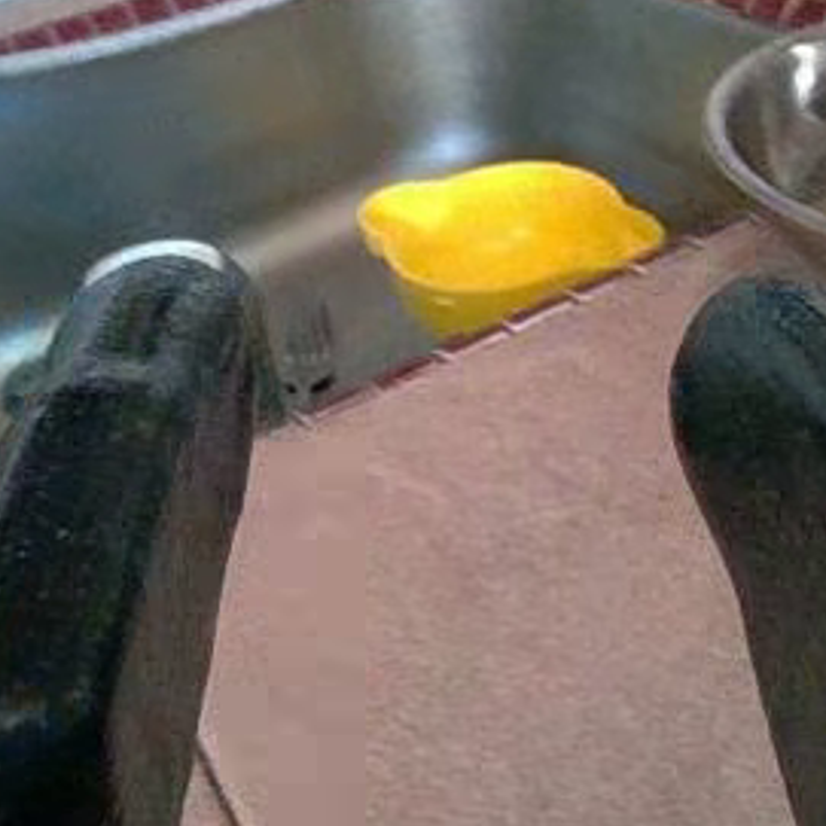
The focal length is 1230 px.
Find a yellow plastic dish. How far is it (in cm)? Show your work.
Pixel: (477, 245)
Endpoints: (398, 275), (606, 181)
Span in pixels = sqrt((606 - 398)^2 + (275 - 181)^2) = 228 px
Actual span ≈ 10.5 cm
Distance from the camera = focal length * actual span / span in pixels = 1230 * 10.5 / 228 = 56.6 cm
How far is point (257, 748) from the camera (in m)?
0.210
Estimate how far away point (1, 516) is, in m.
0.066
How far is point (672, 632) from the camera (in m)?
0.218
